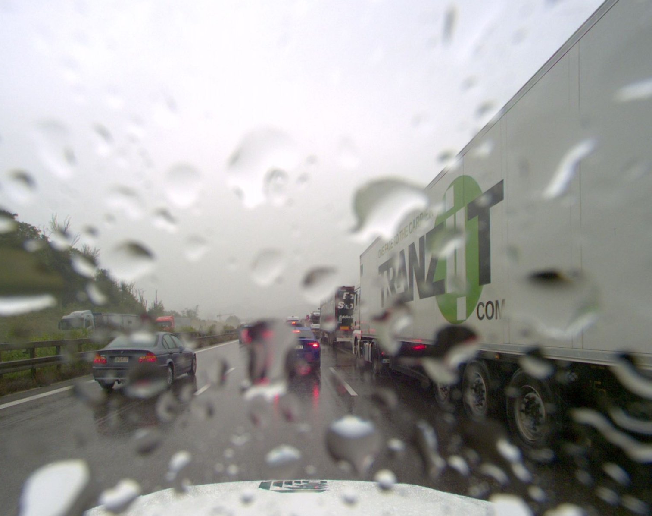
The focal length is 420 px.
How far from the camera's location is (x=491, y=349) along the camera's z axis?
5.19 m

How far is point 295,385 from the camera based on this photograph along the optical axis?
13286 mm

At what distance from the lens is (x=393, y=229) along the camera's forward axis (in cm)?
1063

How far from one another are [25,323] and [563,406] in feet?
203

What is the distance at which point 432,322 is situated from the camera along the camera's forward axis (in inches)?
295

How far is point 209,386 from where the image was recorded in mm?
10047

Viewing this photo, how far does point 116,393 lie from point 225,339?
31.4m

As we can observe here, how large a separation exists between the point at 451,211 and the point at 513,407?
3.37m

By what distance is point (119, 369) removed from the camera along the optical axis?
29.1 ft

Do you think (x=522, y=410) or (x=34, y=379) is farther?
(x=34, y=379)

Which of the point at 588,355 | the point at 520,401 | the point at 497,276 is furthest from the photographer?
the point at 497,276

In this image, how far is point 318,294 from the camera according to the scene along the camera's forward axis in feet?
87.2

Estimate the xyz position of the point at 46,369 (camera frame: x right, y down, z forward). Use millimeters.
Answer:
(-8698, 3368, 11945)

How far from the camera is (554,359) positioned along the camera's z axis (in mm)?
3877

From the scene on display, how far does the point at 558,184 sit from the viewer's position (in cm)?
425

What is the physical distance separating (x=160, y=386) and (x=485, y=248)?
735cm

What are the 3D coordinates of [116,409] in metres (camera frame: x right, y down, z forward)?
(-4.67, 3.32, 8.58)

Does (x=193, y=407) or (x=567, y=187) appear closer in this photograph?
(x=567, y=187)

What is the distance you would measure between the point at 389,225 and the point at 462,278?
15.4 feet

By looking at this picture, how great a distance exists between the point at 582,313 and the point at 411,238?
5.23m

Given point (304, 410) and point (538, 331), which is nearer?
point (538, 331)

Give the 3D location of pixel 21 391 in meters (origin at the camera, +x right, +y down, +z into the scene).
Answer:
(-7.57, 3.25, 9.39)

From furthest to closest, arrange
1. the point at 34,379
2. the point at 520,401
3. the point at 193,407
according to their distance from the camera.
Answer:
the point at 34,379
the point at 193,407
the point at 520,401
